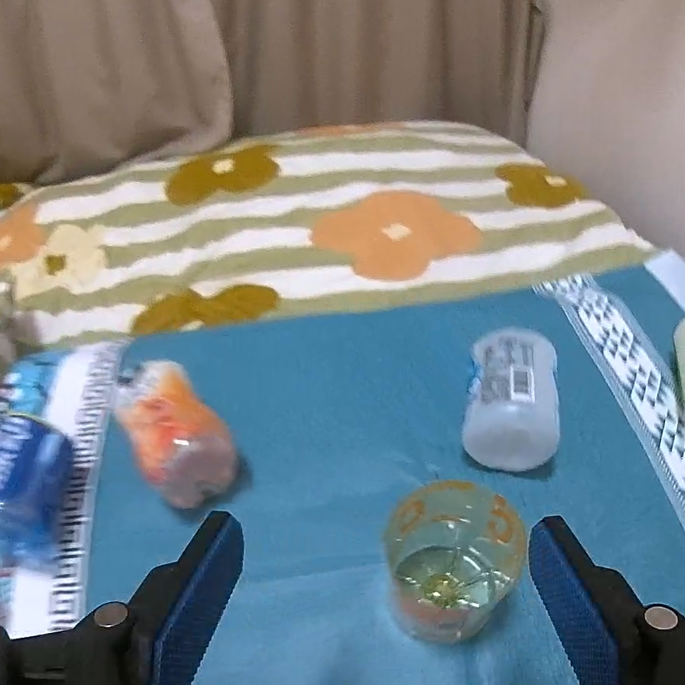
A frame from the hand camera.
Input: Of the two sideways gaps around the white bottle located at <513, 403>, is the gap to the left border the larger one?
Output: Yes.
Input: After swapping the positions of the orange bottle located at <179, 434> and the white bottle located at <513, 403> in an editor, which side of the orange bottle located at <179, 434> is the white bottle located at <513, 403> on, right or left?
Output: Left.
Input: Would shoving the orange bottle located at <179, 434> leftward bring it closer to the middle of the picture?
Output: No.
